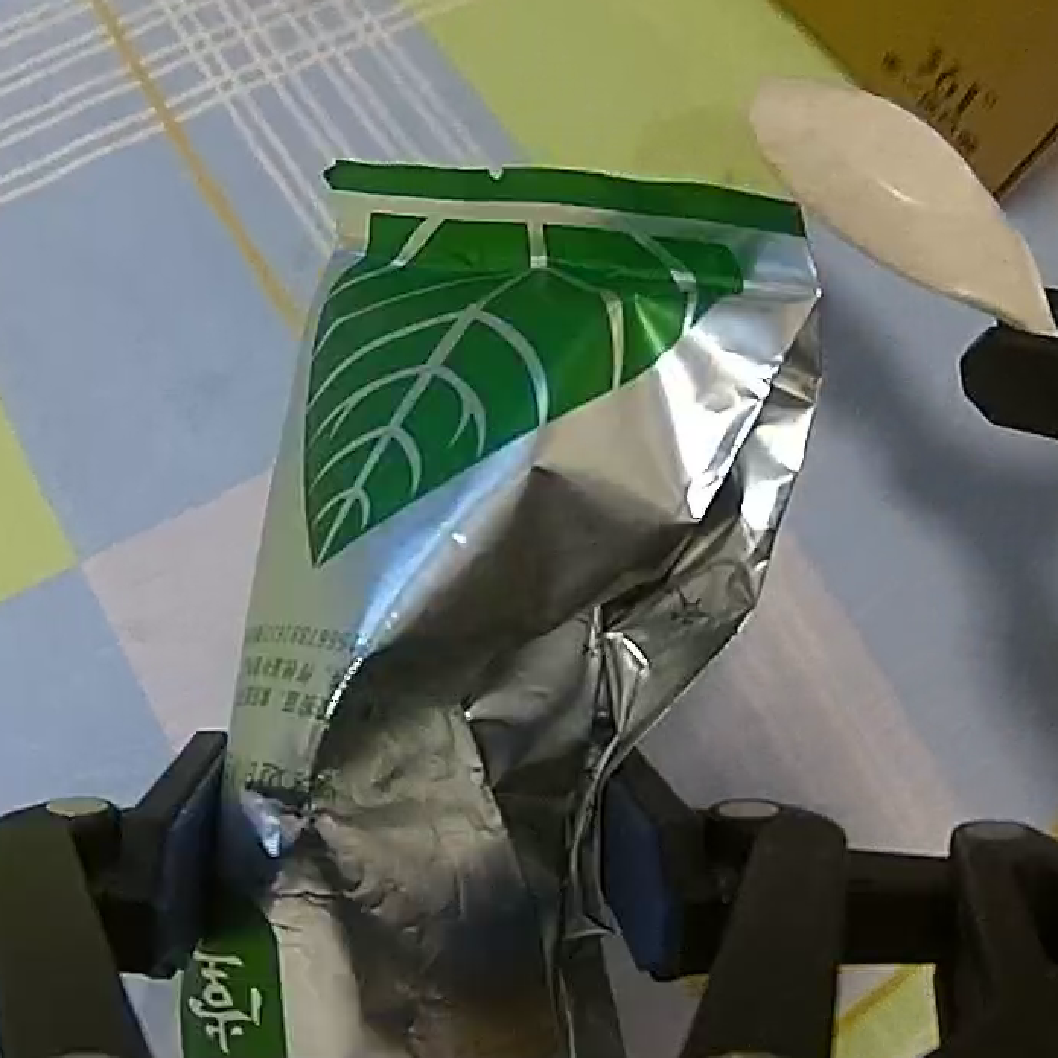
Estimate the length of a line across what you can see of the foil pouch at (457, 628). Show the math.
Physical size: about 5.3 cm
Opposite edges: (253, 592), (698, 672)
Apparent size = sqrt((698 - 253)^2 + (672 - 592)^2) = 452 px
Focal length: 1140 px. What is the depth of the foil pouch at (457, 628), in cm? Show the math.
Distance from the camera = focal length * physical size / apparent size = 1140 * 5.3 / 452 = 13.4 cm
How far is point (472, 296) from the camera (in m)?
0.140
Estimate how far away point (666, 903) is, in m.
0.098
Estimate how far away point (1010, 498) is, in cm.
26.7
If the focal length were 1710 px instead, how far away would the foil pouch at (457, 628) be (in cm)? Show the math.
Distance from the camera = focal length * physical size / apparent size = 1710 * 5.3 / 452 = 20.1 cm
